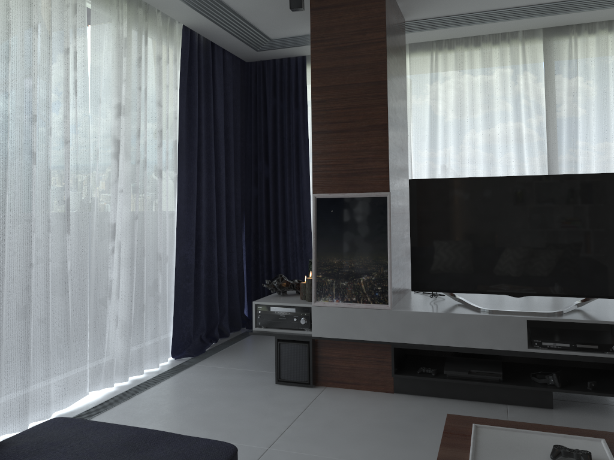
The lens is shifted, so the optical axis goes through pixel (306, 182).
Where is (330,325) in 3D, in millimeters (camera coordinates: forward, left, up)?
(3257, -146, -879)

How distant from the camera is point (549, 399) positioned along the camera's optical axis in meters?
2.89

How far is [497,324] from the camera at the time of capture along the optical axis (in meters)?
2.94

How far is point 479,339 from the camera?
297 cm

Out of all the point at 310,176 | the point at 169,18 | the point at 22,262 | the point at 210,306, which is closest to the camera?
the point at 22,262

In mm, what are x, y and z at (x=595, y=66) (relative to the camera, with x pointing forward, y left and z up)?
(4247, -2315, 931)

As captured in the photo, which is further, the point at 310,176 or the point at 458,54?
the point at 310,176

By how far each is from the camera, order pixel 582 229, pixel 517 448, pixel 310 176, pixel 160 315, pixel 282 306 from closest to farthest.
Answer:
pixel 517 448
pixel 582 229
pixel 282 306
pixel 160 315
pixel 310 176

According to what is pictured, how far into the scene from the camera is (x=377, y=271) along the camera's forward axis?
3200mm

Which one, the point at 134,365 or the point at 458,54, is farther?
the point at 458,54

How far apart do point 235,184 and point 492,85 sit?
8.00 feet

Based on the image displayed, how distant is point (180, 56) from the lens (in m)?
4.10

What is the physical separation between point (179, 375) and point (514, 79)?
11.4 ft

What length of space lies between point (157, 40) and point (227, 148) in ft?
4.15

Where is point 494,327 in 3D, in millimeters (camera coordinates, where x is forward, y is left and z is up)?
(2943, -1045, -804)

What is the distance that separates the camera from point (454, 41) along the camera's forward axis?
4639 millimetres

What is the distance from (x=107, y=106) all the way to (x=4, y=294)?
130 cm

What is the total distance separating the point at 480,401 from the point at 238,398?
1.39 m

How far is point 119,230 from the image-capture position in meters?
3.40

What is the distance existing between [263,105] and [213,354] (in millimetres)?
2313

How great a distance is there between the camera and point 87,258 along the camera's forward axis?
3.14m

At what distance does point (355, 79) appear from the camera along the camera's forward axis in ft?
10.9

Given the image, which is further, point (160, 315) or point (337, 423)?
point (160, 315)
